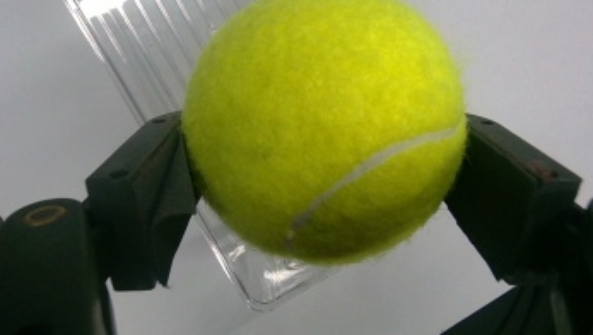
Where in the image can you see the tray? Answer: (161,31)
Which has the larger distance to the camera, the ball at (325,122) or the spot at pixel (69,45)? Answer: the spot at pixel (69,45)
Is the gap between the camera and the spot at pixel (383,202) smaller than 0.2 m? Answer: yes
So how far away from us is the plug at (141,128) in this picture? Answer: I can't spot any plug.
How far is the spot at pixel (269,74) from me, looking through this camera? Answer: 0.060 m
